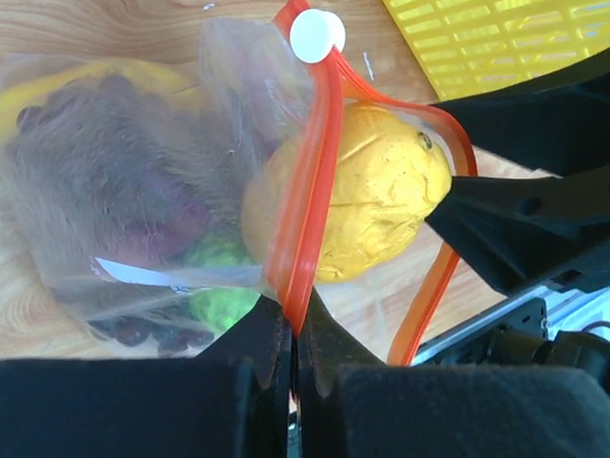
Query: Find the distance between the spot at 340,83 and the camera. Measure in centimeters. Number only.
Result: 14.0
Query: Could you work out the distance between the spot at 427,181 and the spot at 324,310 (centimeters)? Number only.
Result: 6.9
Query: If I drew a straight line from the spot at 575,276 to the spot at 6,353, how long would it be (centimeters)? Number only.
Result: 33.3
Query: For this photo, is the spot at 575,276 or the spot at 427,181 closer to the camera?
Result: spot at 427,181
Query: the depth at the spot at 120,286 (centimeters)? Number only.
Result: 30.9
